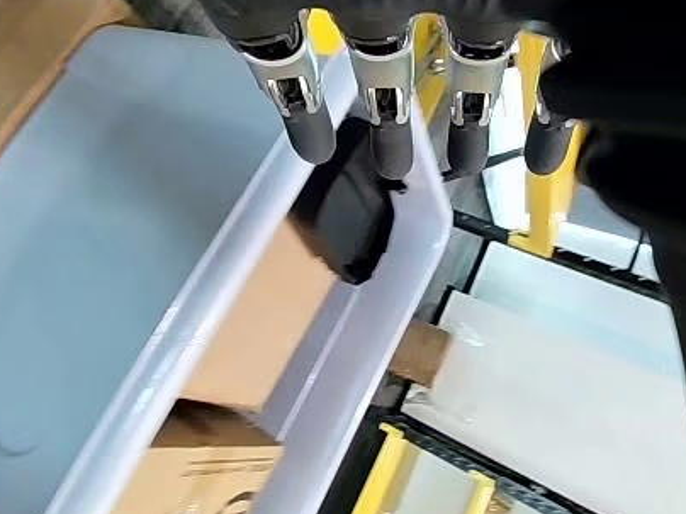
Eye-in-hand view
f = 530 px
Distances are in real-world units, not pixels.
<question>dist point <255, 19> to point <231, 445>?</question>
<answer>43.1 cm</answer>
<question>Find the distance between point <28, 41> and the camera.</question>
<answer>48.6 cm</answer>
<question>distance point <28, 41> and point <141, 187></question>
<answer>19.8 cm</answer>
<question>Depth estimate for point <141, 187>, please.</question>
<answer>39.4 cm</answer>
<question>Of the two, point <255, 19> and point <354, 177>, which is closest to the camera?</question>
<answer>point <255, 19></answer>
<question>Need depth of point <231, 445> from the camera.</question>
<answer>46.8 cm</answer>
<question>What's the distance from my viewpoint to point <146, 204>?</question>
<answer>38.6 cm</answer>
